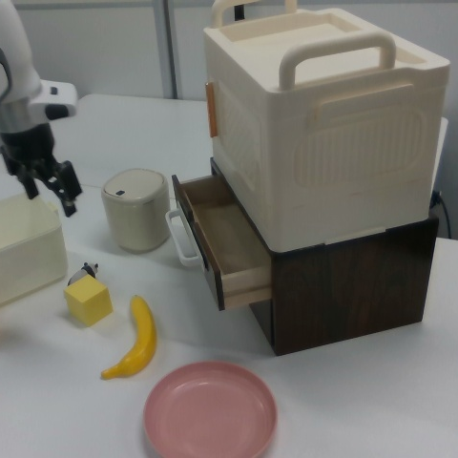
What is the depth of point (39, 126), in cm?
84.1
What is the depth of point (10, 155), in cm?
86.2
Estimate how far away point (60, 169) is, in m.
0.85
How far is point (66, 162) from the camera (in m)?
0.86
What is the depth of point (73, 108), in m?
0.81
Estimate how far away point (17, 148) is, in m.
0.84
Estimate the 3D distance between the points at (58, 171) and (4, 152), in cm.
12.7
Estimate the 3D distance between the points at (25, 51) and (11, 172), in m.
0.24
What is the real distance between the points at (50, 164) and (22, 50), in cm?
17.8
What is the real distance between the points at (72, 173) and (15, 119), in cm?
11.7
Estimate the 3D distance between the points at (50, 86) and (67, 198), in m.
0.17
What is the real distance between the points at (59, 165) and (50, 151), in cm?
2.7
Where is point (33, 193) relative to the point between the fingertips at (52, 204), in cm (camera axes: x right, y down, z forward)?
-3.5, -2.0, 1.8
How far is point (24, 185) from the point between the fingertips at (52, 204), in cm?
5.7
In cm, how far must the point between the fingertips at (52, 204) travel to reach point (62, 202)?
5.9
